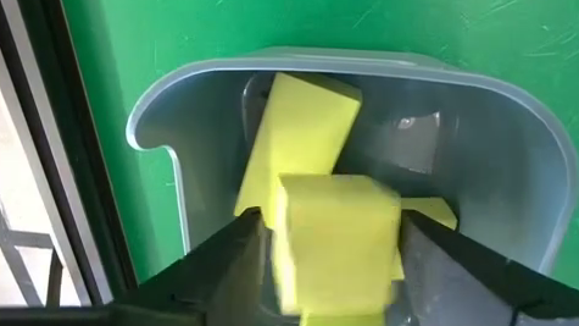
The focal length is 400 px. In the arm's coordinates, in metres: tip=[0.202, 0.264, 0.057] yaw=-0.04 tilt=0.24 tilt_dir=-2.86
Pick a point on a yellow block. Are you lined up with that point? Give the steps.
Yellow block: pixel (337, 239)
Going straight down, the gripper lands at: (333, 224)
Error right in the picture ~ 0.003 m
Error up in the picture ~ 0.003 m
Picture right, in the arm's axes = (cos(yaw), sin(yaw)) = (cos(-0.04), sin(-0.04)) = (0.999, -0.040)
Picture up, in the arm's axes = (-sin(yaw), cos(yaw)) = (0.040, 0.999)
Move = error right * picture right + error up * picture up = 0.003 * (0.999, -0.040) + 0.003 * (0.040, 0.999) = (0.003, 0.003) m
New position = tip + move = (0.202, 0.264) + (0.003, 0.003) = (0.205, 0.267) m
Distance to move = sqrt(0.003**2 + 0.003**2) = 0.004 m
Lined up (within 0.02 m)? 0.004 < 0.02, so yes
